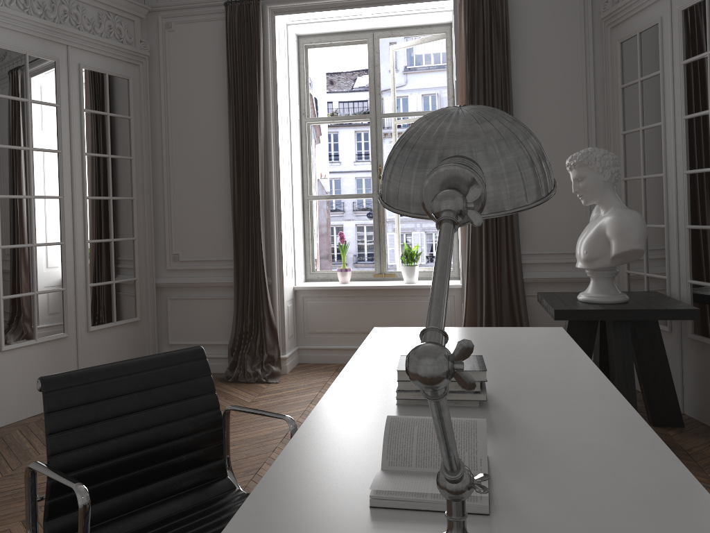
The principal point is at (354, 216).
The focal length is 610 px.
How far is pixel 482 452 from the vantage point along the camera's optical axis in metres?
1.29

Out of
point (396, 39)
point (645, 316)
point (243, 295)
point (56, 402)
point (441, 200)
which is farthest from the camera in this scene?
point (396, 39)

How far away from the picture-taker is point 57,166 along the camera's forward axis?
4441mm

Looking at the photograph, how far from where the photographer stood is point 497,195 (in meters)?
0.69

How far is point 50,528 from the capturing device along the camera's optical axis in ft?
4.91

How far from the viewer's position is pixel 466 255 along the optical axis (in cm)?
478

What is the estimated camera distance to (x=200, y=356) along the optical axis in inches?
73.2

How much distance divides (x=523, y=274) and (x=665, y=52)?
1.87 m

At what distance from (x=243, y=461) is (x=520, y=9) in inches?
150

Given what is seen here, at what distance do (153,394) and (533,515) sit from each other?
108 cm

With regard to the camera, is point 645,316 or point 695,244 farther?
point 695,244

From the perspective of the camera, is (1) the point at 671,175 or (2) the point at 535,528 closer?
(2) the point at 535,528

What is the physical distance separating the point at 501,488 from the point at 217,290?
4.29 meters

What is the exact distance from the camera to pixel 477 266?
475 cm

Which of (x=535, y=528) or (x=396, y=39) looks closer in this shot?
(x=535, y=528)

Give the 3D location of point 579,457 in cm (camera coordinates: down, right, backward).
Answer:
(54, 51, -138)

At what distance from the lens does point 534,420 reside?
1622 millimetres

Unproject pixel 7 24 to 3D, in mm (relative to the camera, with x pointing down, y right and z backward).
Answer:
(-1285, -2323, -4103)

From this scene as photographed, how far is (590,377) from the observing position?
2024 mm

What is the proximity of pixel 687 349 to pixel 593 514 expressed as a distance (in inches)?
123

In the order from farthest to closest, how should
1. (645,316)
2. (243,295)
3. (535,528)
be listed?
(243,295), (645,316), (535,528)

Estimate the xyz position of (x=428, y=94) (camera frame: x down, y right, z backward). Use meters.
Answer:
(-1.68, 1.01, -8.46)

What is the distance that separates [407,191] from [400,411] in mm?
1174
